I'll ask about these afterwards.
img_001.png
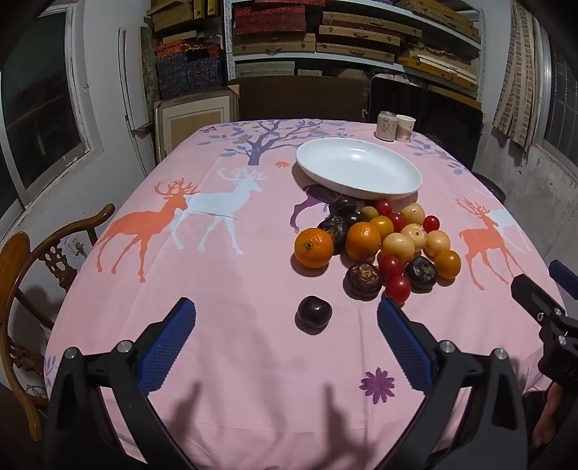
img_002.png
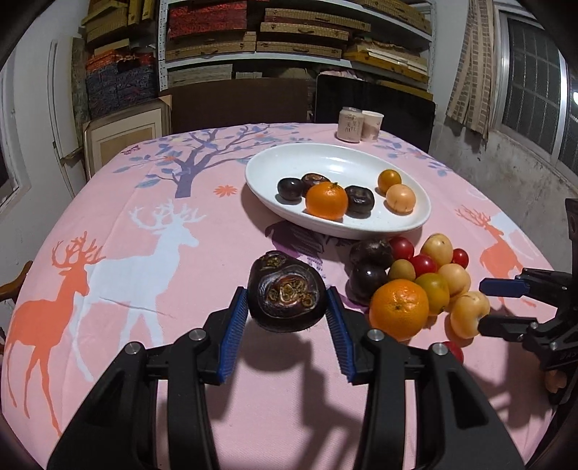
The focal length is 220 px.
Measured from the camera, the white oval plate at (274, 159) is 33.6 centimeters away.
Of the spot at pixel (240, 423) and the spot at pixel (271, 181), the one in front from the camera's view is the spot at pixel (240, 423).
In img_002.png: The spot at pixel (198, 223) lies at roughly 24.2 centimeters from the camera.
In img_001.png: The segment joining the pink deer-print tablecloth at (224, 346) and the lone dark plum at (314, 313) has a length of 9.0 centimeters.
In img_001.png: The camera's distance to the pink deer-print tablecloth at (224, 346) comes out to 18.5 centimeters.
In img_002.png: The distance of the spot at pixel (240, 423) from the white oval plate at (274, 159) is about 33.6 centimeters.
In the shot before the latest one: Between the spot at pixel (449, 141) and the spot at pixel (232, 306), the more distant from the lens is the spot at pixel (449, 141).
